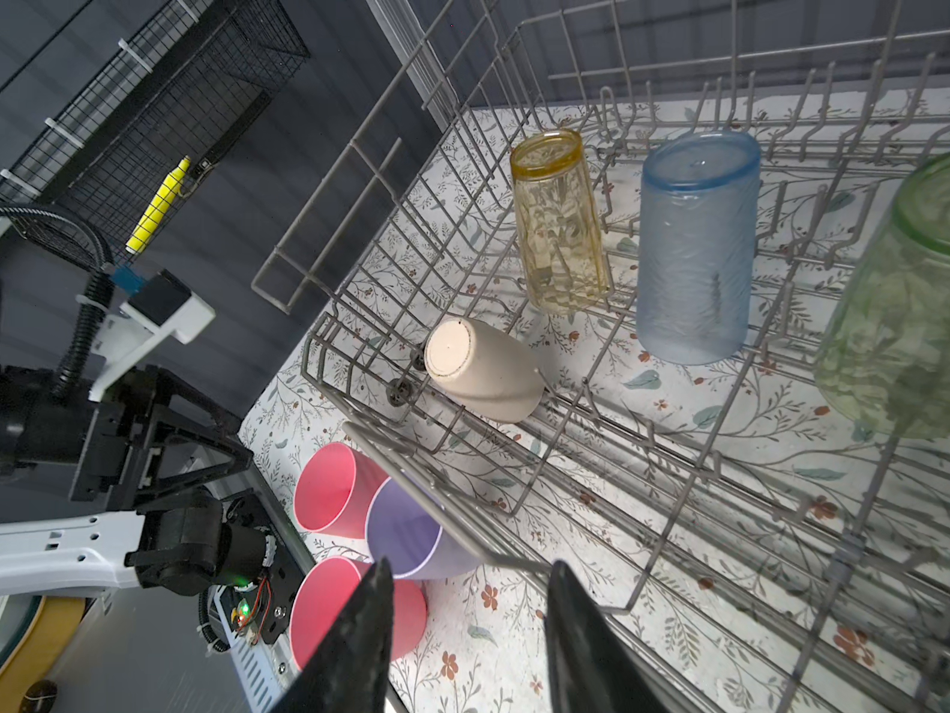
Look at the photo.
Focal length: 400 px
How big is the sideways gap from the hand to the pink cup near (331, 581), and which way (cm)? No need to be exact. 13 cm left.
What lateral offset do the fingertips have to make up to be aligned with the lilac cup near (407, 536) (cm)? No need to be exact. 6 cm left.
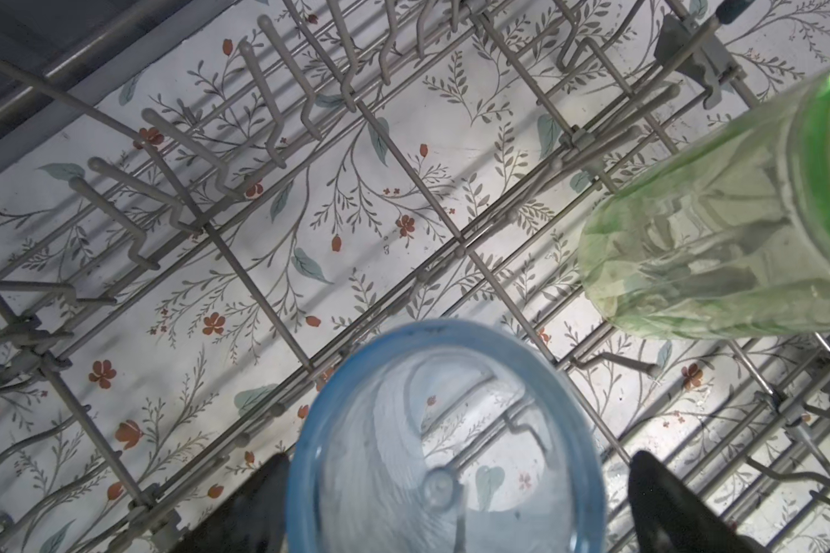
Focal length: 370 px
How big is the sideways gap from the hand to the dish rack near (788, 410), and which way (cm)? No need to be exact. 19 cm right.
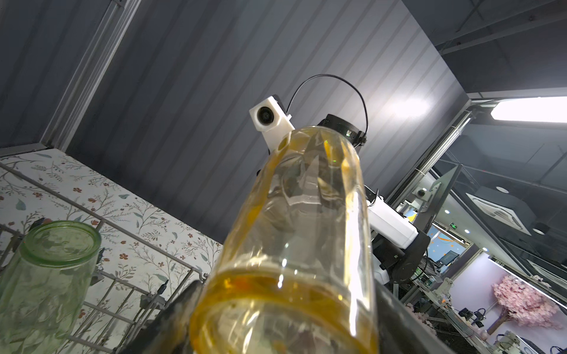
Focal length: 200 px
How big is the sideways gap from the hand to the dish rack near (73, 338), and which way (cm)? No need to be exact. 30 cm left.
